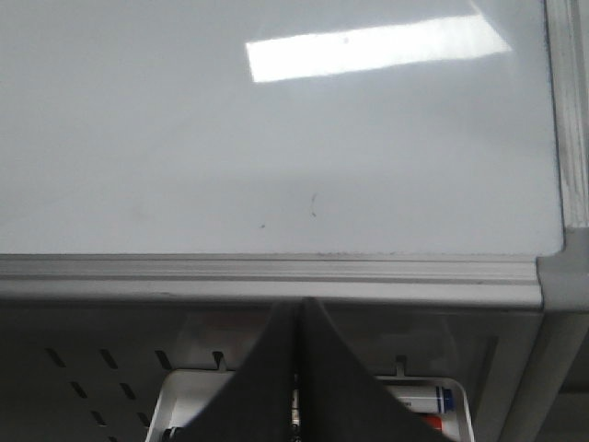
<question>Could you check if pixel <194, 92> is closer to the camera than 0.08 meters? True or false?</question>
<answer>false</answer>
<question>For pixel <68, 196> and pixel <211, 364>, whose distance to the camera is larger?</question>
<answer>pixel <211, 364></answer>
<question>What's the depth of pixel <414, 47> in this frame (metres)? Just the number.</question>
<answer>0.200</answer>
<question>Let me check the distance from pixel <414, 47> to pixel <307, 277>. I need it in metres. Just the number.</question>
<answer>0.111</answer>
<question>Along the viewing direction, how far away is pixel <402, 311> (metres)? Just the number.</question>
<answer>0.192</answer>
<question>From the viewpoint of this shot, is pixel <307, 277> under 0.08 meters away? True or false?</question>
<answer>false</answer>
